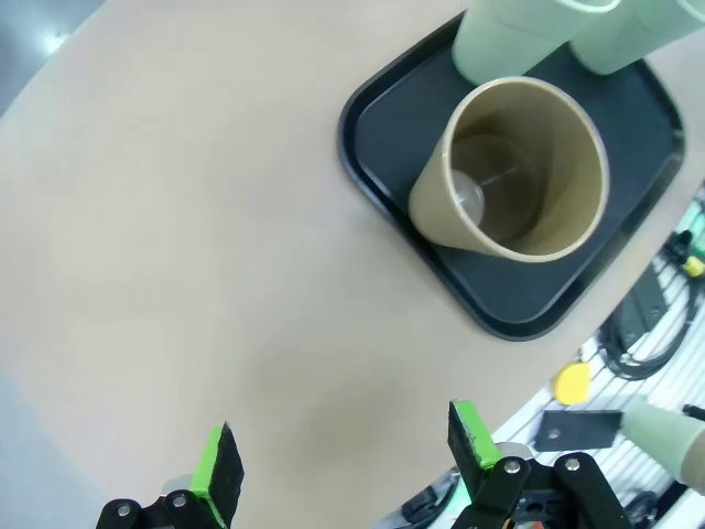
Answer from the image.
Operator: what is distance of the tan cup near (511, 170) to the camera
Robot: approximately 30.7 cm
Operator: How far away does point (446, 258) sit from the point where this was shot?
Robot: approximately 32.1 cm
Operator: Camera-to-tray near (518, 298) range?
Robot: approximately 32.7 cm
